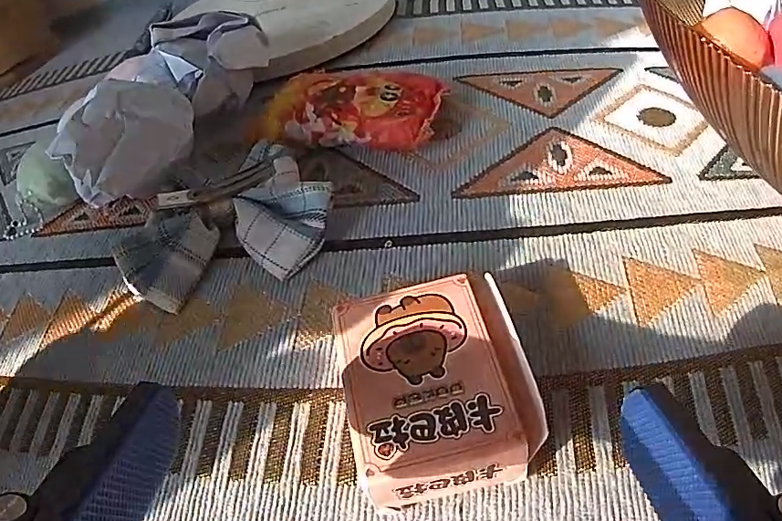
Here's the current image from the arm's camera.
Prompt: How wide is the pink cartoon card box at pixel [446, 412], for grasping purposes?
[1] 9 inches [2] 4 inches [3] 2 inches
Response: 3

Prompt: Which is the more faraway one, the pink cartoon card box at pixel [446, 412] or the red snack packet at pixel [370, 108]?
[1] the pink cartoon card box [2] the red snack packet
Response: 2

